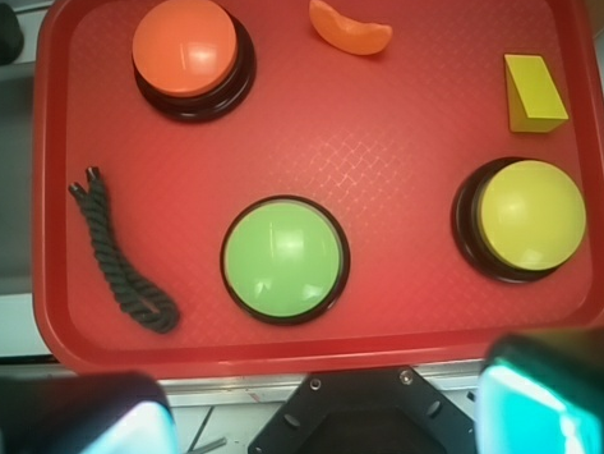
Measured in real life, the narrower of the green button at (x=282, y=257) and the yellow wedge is the yellow wedge.
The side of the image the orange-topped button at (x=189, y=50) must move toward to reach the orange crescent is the right.
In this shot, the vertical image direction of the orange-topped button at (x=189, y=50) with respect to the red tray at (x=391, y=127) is up.
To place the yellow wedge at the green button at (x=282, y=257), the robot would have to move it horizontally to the left in the image.
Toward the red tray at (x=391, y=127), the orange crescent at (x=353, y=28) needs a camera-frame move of 3 cm right, 6 cm down and 1 cm forward.
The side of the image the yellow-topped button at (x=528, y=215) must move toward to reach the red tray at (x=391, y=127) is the left.
